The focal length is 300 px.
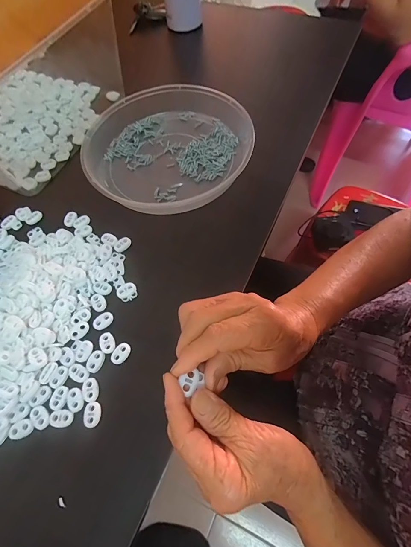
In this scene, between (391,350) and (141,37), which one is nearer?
(391,350)

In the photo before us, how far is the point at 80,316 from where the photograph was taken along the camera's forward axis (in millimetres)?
329

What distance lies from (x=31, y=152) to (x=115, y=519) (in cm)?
54.1

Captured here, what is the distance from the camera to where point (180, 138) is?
46.0 cm

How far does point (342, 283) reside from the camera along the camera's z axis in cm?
28.5

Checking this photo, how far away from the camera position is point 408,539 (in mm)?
221

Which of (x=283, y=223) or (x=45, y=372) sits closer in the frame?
(x=45, y=372)

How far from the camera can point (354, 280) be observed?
0.288 metres

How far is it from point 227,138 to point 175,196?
0.129 metres

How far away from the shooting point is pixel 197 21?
2.038 feet

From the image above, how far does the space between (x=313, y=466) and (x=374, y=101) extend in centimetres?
107.5

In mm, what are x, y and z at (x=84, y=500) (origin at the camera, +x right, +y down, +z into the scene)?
(-158, 299, 391)

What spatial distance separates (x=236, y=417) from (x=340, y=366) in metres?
0.181

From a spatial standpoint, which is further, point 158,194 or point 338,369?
point 158,194

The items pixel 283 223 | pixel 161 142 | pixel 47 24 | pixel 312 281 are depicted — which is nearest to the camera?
pixel 312 281

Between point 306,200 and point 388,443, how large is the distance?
3.860ft

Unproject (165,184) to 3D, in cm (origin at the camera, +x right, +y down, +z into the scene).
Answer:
(-5.7, -12.7, 42.3)

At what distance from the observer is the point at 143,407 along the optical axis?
0.526 metres

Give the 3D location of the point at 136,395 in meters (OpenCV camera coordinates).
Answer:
(-0.124, 0.218, 0.533)

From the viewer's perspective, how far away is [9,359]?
298mm

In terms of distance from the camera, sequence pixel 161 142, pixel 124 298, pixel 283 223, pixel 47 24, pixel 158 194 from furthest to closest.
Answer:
1. pixel 283 223
2. pixel 47 24
3. pixel 161 142
4. pixel 158 194
5. pixel 124 298

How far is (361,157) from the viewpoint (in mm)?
1628

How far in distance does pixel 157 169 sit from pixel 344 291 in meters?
0.308
